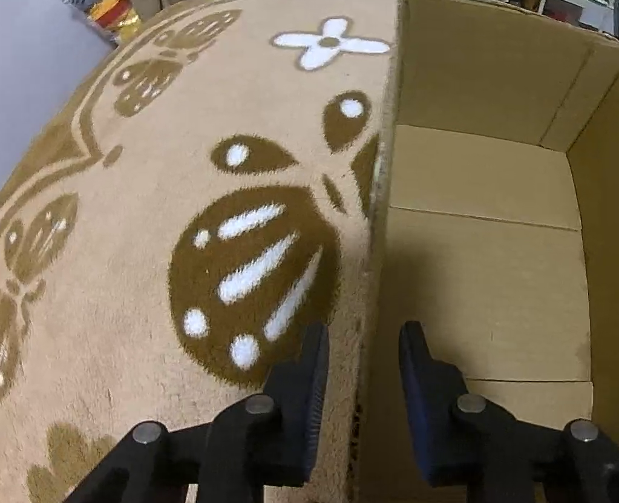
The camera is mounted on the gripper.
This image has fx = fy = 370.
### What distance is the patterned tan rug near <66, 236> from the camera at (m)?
0.260 metres

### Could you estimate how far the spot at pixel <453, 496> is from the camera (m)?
0.152 metres

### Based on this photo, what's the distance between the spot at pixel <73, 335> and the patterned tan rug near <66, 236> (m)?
0.086 metres

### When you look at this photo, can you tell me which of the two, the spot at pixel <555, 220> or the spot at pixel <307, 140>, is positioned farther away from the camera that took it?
the spot at pixel <307, 140>

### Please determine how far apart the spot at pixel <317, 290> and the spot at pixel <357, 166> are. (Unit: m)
0.088 metres

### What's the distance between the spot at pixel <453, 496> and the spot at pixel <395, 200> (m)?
0.176 metres

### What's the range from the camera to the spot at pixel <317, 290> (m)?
0.212 metres

